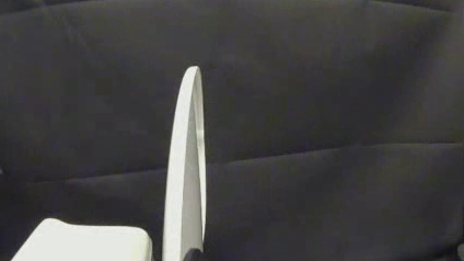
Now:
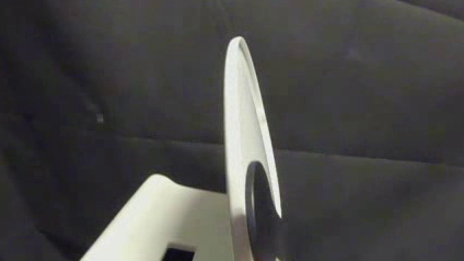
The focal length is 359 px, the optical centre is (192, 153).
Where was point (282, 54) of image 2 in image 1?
[154, 74]
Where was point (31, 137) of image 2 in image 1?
out of view
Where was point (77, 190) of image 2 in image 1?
[3, 238]
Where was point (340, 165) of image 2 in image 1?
[242, 170]
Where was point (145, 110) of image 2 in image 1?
[37, 154]
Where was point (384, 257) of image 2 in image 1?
[319, 247]
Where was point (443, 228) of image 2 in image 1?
[375, 207]
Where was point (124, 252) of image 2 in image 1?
out of view
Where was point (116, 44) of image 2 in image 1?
out of view
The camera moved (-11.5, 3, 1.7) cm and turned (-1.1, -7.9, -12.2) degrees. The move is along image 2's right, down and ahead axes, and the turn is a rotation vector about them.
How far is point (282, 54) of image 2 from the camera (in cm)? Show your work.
In image 1: (154, 74)
Lens distortion: too large to triangulate
Estimated depth ~ 64.0 cm
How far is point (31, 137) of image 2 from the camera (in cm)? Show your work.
In image 1: out of view, so can't triangulate
Estimated depth ~ 76.9 cm
